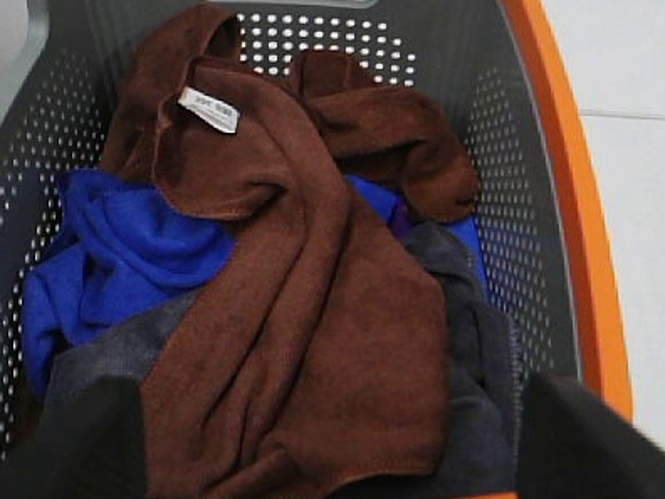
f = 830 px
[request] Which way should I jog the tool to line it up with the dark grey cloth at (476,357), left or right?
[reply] right
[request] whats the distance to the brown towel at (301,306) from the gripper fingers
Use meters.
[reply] 0.272
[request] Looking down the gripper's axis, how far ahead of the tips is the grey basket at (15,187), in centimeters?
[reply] 29.8
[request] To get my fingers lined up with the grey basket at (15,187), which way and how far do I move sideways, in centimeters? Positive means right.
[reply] -15.4
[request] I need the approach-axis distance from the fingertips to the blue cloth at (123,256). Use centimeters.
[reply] 29.7
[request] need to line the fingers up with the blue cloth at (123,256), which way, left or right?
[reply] left
